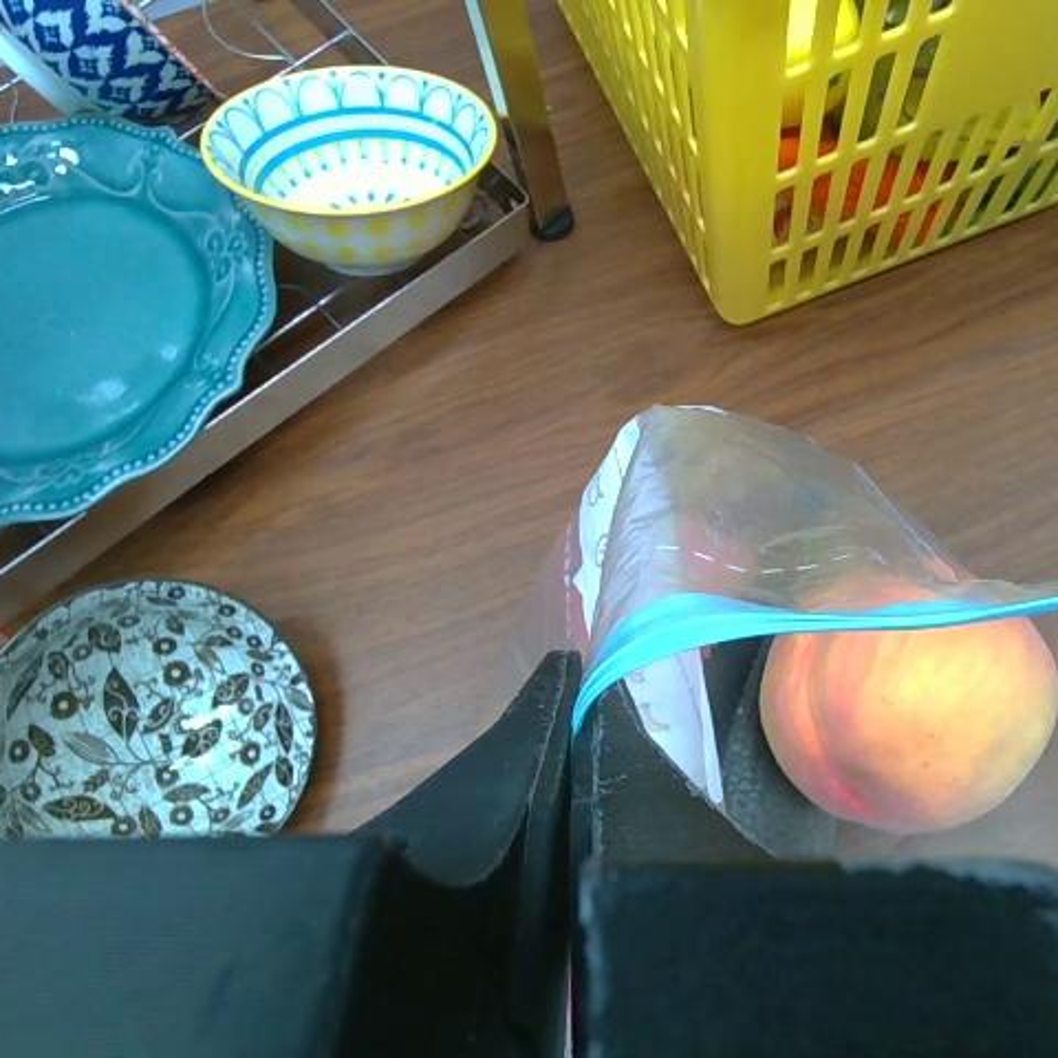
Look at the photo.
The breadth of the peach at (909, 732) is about 5.5 centimetres.
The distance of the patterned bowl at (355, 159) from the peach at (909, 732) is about 35.8 centimetres.
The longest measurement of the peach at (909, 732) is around 7.9 centimetres.
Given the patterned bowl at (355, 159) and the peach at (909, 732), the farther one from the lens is the patterned bowl.
